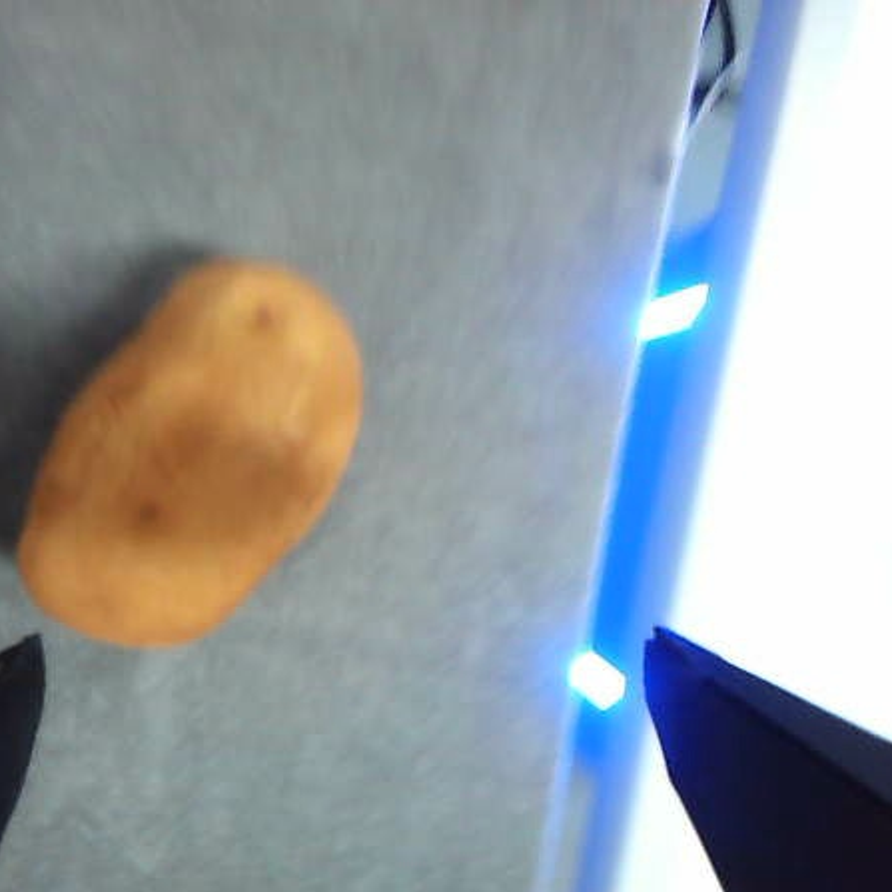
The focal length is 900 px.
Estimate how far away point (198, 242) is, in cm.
23.4
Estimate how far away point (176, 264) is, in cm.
23.4
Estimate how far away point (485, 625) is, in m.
0.26
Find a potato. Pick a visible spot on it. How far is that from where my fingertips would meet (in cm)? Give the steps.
Where the fingertips would meet: pixel (345, 663), depth ≈ 13.3 cm
Potato: pixel (196, 459), depth ≈ 19.6 cm
Ahead = object depth − fingertip depth = 19.6 − 13.3 = 6.3 cm
Right of the fingertips ≈ -3.2 cm
Down from the fingertips ≈ -3.1 cm
Total distance = √(ahead² + right² + down²) = √(6.3² + (-3.2)² + (-3.1)²) = 7.7 cm
